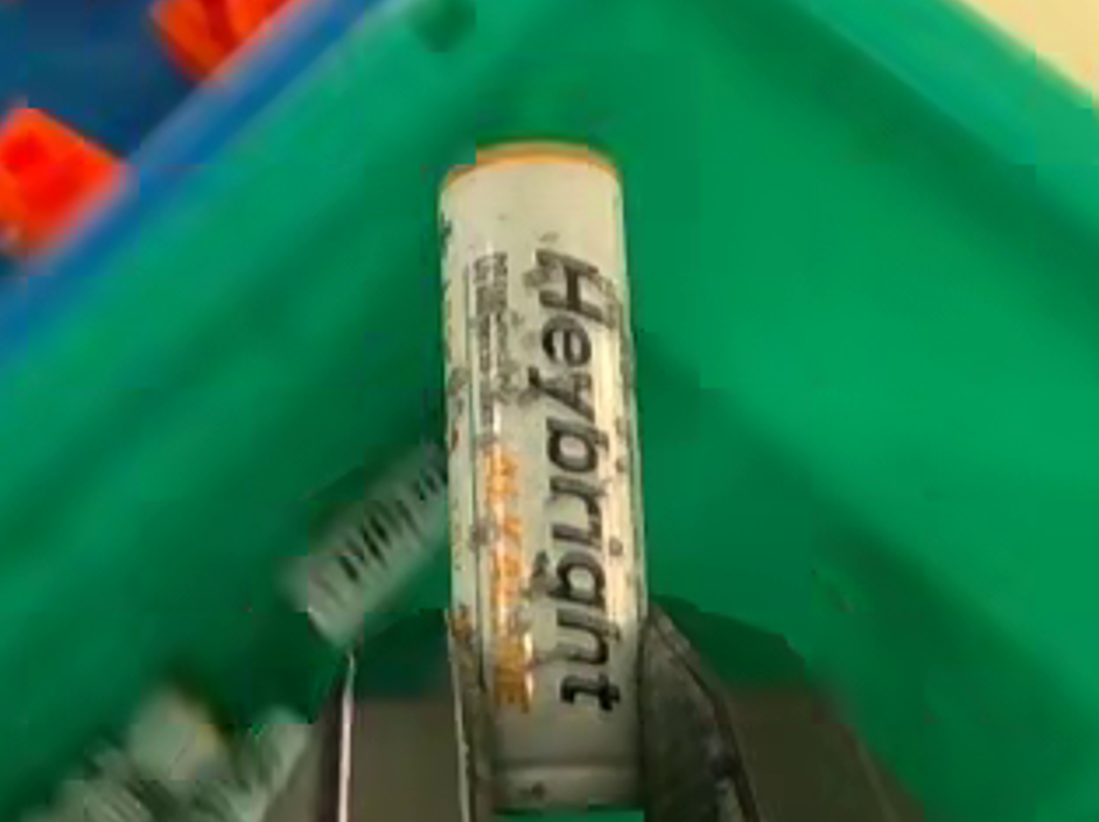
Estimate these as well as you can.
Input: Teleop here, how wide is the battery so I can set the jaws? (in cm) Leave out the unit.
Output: 1.4
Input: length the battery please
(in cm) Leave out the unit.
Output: 5.1
